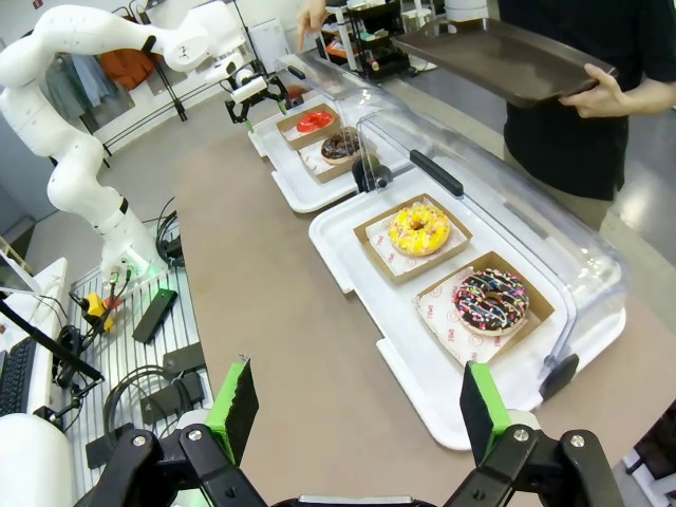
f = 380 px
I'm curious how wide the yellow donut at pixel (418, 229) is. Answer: 9.4 cm
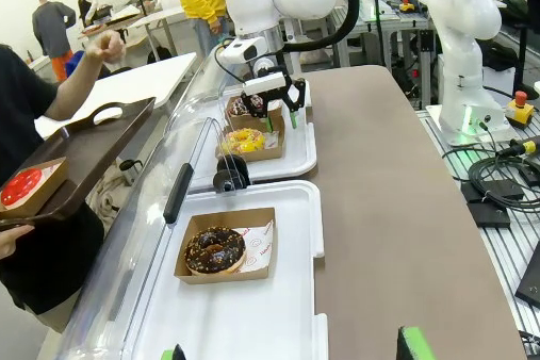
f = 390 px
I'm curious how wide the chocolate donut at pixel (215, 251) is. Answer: 9.2 cm
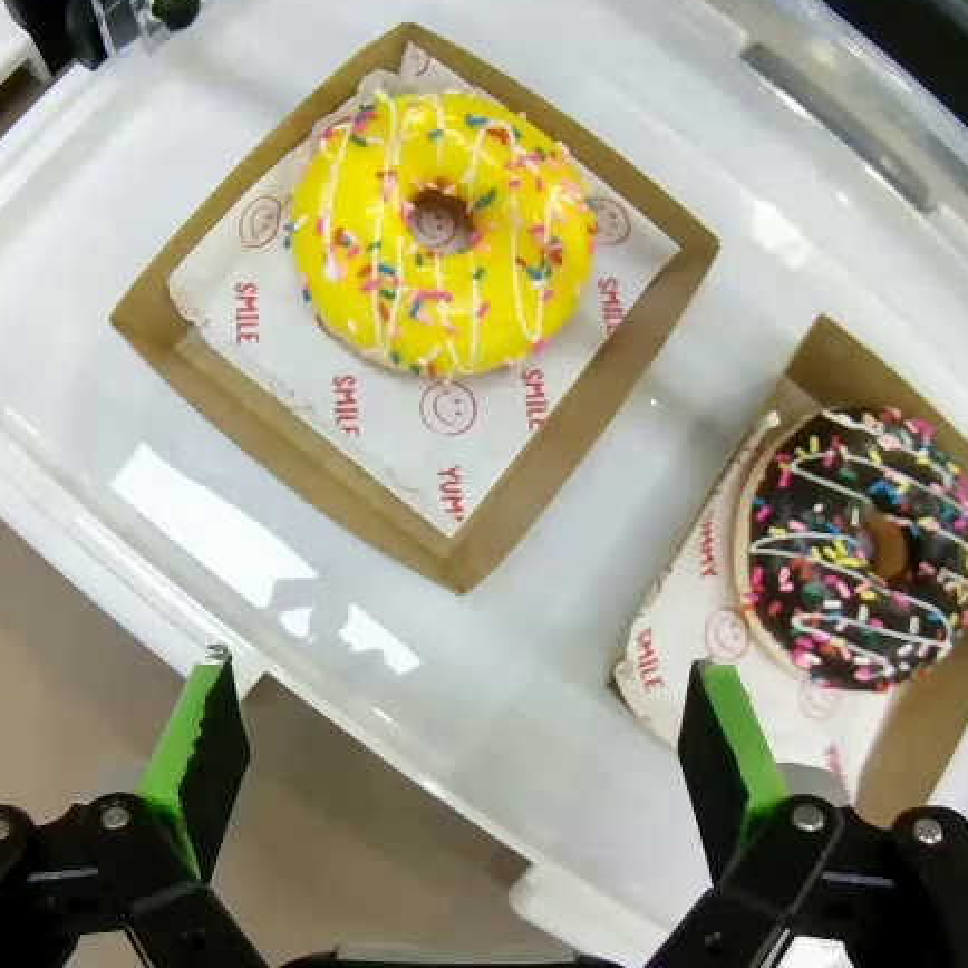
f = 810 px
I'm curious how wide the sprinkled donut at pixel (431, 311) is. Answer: 8.9 cm
